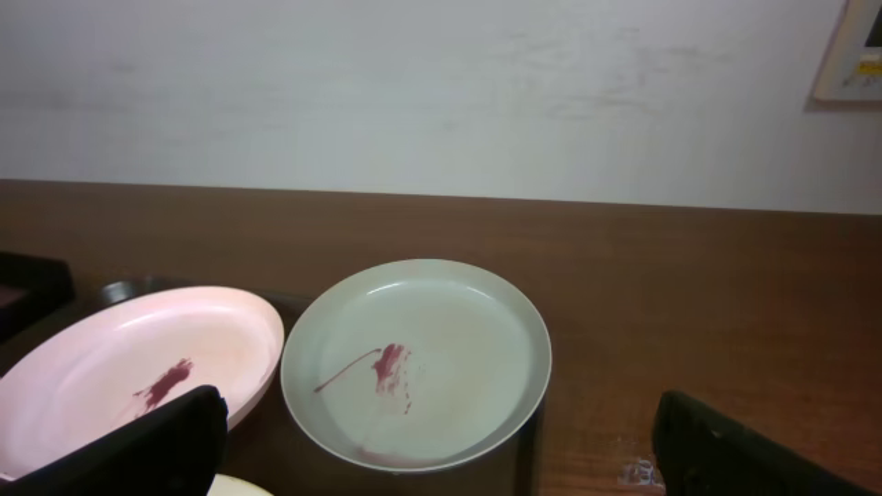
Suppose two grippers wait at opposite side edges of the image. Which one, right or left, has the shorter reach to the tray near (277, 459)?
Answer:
left
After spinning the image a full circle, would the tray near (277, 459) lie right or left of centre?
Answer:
left
